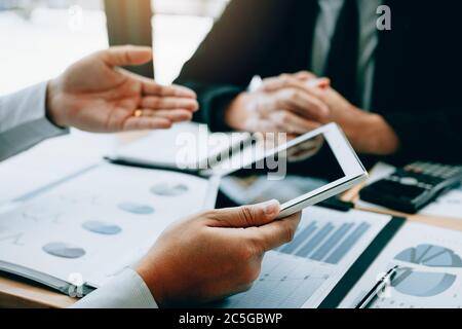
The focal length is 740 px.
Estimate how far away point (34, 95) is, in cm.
123.8
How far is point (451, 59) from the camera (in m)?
1.410
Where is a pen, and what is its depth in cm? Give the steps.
Location: (378, 288)
Edges: (359, 307), (397, 266)
Size in the image = √((397 - 359)² + (307 - 266)²) = 56 px
Physical size ≈ 6.5 cm
Depth = focal length × physical size / size in the image = 740 × 6.5 / 56 = 85.9 cm
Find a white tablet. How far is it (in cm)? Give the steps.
Location: (304, 165)
Edges: (224, 190), (356, 156)
Size in the image = √((356 - 224)² + (190 - 156)²) = 136 px
Physical size ≈ 18.4 cm
Depth = focal length × physical size / size in the image = 740 × 18.4 / 136 = 100.1 cm
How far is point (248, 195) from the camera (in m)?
0.987
